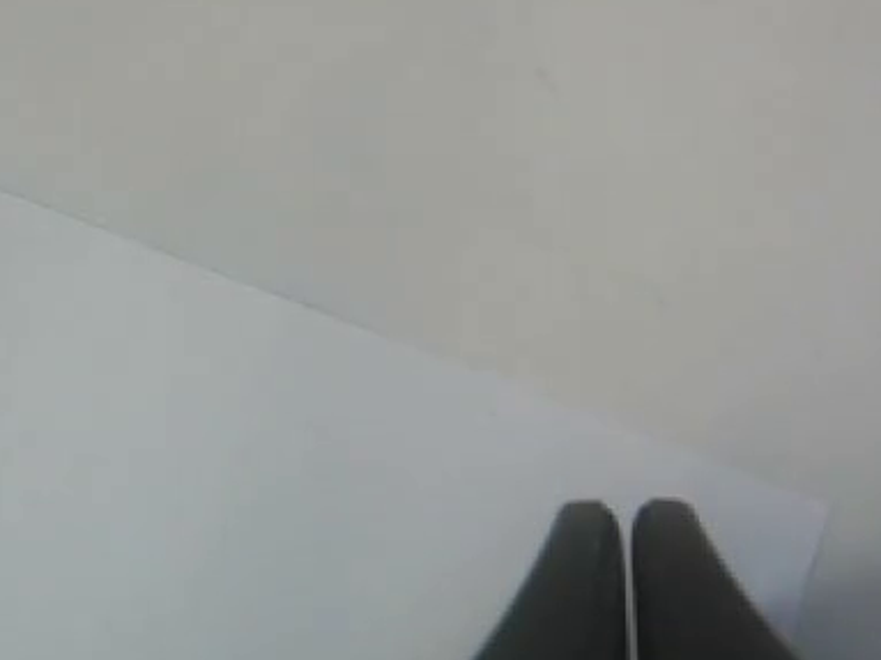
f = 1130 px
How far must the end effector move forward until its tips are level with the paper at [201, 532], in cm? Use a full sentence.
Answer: Projected onto the approach axis, the distance from the fingertips to the paper at [201, 532] comes to 4.3 cm.
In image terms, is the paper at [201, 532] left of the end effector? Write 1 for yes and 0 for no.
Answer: 1
